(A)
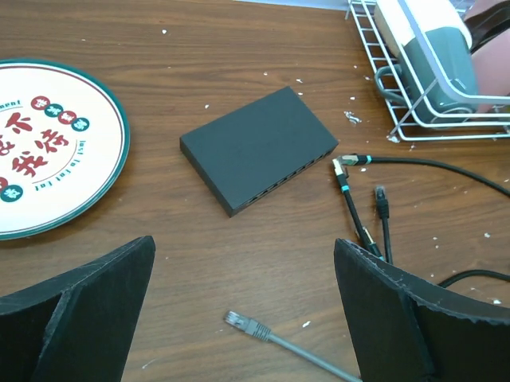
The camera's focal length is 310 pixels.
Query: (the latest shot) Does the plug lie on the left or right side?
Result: right
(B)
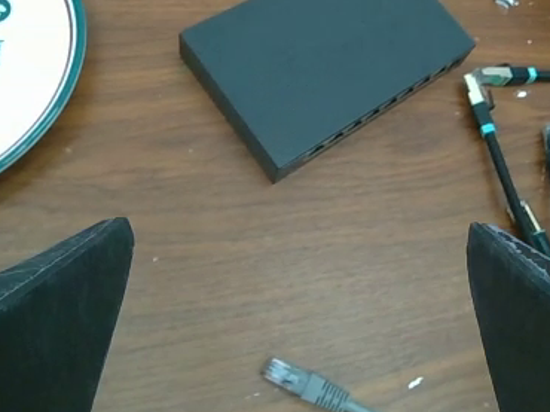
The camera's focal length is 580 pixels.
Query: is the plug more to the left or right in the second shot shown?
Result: right
